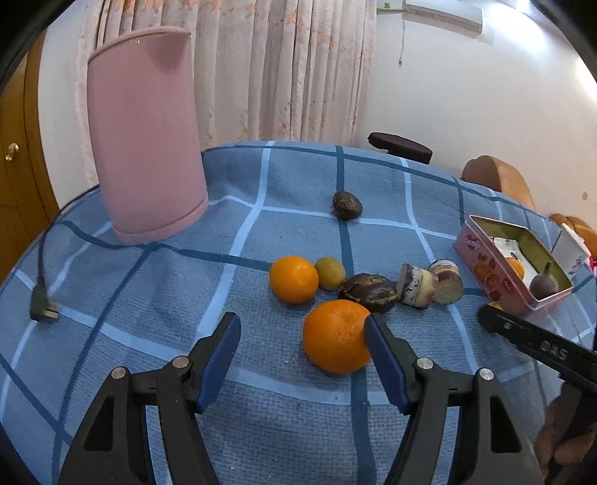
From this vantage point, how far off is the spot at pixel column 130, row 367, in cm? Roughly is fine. 11 cm.
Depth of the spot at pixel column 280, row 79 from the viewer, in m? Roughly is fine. 0.97 m.
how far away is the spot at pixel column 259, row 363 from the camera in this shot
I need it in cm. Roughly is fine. 13 cm.
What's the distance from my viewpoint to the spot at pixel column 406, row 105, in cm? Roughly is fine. 184 cm.
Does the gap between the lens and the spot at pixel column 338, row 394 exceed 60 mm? Yes.
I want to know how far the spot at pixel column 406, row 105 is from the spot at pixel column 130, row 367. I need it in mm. 2699 mm.
